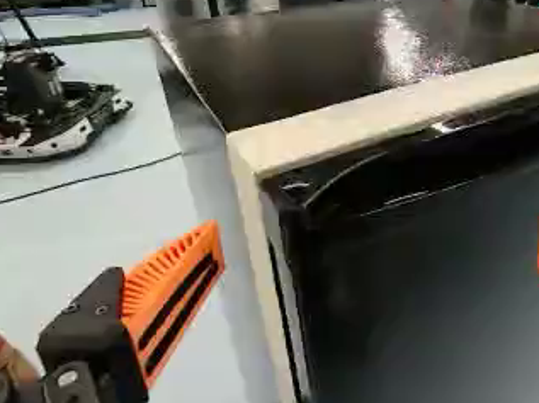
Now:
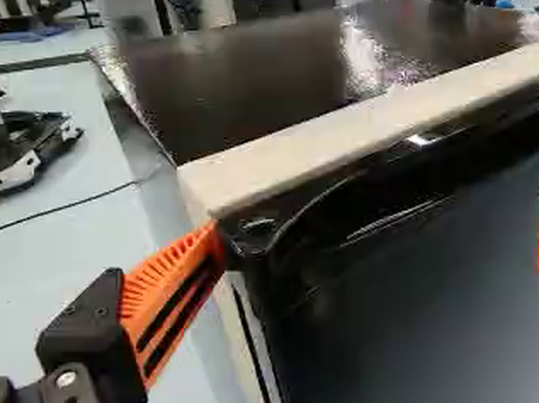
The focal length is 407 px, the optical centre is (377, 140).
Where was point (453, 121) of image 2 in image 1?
[479, 112]
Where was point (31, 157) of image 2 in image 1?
[84, 124]
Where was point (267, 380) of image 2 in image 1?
[294, 338]
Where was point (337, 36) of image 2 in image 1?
[377, 26]
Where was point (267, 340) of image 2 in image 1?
[297, 297]
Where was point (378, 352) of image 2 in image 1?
[392, 320]
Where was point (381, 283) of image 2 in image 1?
[400, 254]
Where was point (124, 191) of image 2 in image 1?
[169, 162]
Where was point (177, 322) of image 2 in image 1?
on the gripper
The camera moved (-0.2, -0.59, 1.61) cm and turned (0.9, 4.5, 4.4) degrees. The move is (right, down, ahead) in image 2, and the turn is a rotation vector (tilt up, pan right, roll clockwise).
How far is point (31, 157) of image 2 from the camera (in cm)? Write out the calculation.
In image 1: (84, 124)
Lens distortion: small
Without the rotation = (84, 124) rotated by (-0.9, -4.5, -4.4) degrees = (32, 155)
Parallax in y = 155 - 157 = -2 px, too small to triangulate
Depth ≈ 173.7 cm
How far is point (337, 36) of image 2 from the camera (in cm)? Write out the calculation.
In image 1: (377, 26)
Lens distortion: small
Without the rotation = (377, 26) rotated by (-0.9, -4.5, -4.4) degrees = (337, 34)
Parallax in y = 34 - 36 = -2 px, too small to triangulate
Depth ≈ 40.9 cm
